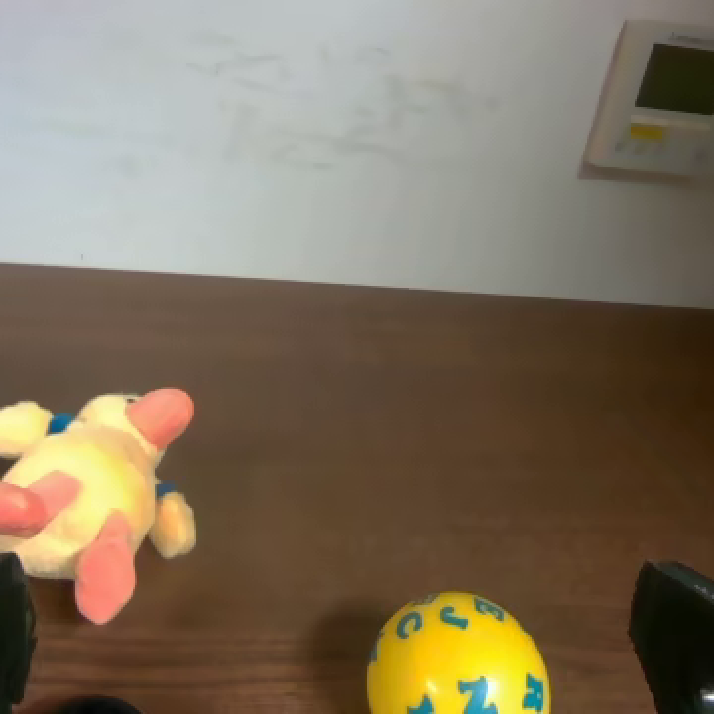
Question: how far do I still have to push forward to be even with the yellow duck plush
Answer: Looks like 5.6in.

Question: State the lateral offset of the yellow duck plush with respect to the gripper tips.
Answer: It comes to 4.3in left.

